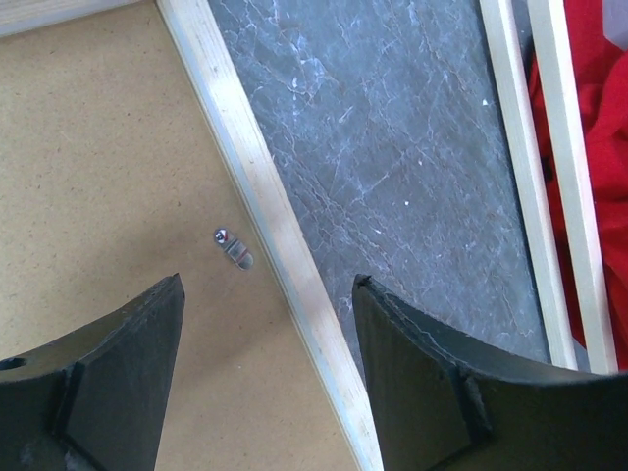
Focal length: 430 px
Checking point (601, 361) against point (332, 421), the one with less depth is point (332, 421).
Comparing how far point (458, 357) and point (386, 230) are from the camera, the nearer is point (458, 357).
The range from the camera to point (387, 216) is 25 cm.
